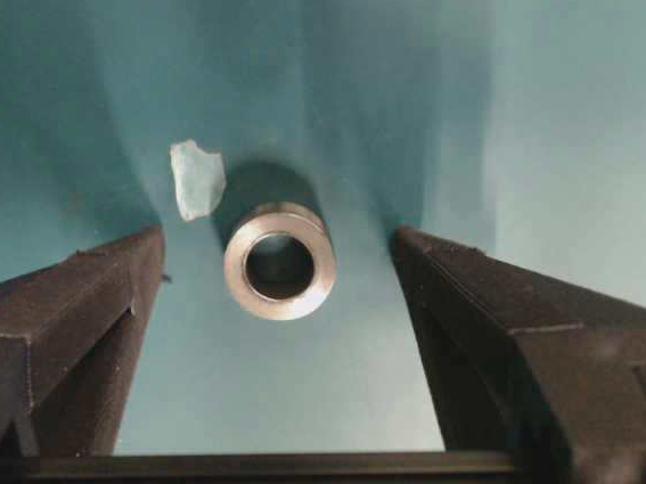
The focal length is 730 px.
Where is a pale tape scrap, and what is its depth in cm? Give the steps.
Pixel: (196, 177)
Edges: (193, 140), (204, 216)
Span in pixels = sqrt((204 - 193)^2 + (216 - 140)^2) = 77 px
True span: about 1.8 cm
Depth = focal length * true span / span in pixels = 730 * 1.8 / 77 = 17.1 cm
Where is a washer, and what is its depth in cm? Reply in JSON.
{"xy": [278, 262], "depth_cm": 17.0}
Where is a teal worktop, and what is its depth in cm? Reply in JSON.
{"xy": [540, 108], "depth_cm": 16.6}
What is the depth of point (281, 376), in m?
0.180
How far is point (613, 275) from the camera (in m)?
0.176
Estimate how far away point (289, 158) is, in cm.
16.8
